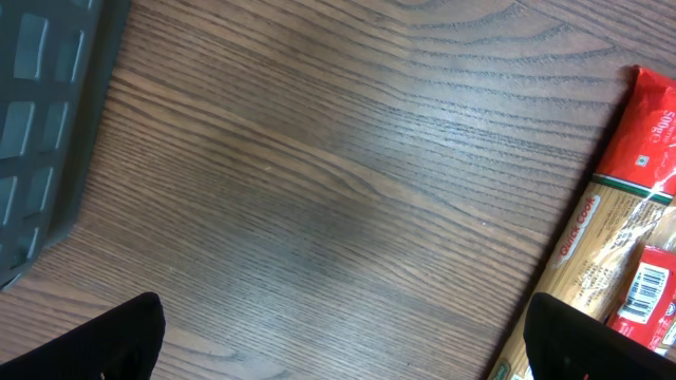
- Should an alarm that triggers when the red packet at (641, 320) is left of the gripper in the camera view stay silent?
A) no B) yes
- B
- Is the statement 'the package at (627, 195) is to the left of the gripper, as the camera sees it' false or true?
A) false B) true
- A
